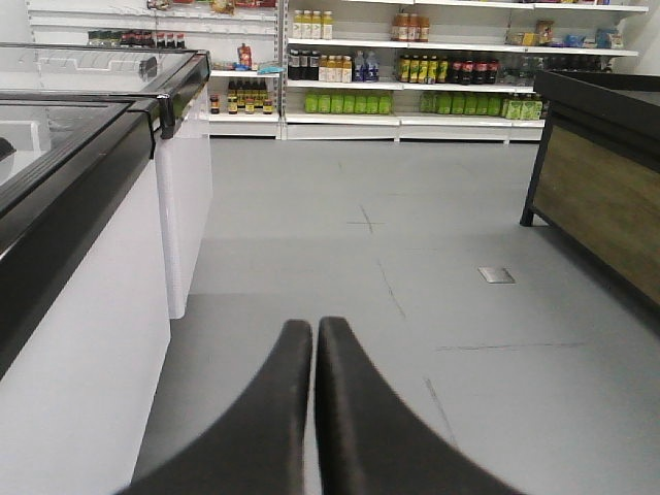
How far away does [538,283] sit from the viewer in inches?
80.85

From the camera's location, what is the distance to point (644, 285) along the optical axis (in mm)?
1789

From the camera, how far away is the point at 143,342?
33.48 inches

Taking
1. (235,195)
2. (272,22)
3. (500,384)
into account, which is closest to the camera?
(500,384)

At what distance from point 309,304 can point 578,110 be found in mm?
1348

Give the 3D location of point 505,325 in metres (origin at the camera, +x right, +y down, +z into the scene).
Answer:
(0.652, 0.347, 1.771)

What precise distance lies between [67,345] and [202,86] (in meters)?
1.106

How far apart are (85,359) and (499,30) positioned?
425.2cm

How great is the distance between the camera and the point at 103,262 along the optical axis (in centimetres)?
63.6

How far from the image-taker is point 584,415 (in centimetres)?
140.2

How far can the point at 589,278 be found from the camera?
2.100m

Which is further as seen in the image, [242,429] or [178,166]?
[178,166]

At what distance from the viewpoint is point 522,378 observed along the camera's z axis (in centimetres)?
152.2

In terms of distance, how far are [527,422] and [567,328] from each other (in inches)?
21.17

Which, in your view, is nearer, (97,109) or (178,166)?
(97,109)

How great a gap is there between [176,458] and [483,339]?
5.756 ft

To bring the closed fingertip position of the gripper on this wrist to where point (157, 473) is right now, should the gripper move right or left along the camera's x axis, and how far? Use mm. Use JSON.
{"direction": "left", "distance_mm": 19}

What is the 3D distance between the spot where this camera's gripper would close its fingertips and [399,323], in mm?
1680

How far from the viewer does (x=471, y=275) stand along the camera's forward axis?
208.4 centimetres

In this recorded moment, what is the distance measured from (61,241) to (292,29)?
139.43 inches

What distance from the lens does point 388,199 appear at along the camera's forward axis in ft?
9.318

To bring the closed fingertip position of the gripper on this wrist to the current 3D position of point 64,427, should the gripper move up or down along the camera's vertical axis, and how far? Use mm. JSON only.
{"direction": "down", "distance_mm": 174}

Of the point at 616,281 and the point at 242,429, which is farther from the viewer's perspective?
the point at 616,281

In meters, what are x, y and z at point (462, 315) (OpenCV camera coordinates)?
(0.515, 0.319, 1.814)

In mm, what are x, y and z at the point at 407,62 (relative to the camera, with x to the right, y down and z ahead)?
(688, -1241, 3891)

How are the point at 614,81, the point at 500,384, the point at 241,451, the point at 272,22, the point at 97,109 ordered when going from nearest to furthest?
the point at 241,451, the point at 97,109, the point at 500,384, the point at 614,81, the point at 272,22

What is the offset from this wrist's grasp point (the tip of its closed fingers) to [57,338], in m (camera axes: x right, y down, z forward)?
(-0.251, 0.080, 0.375)
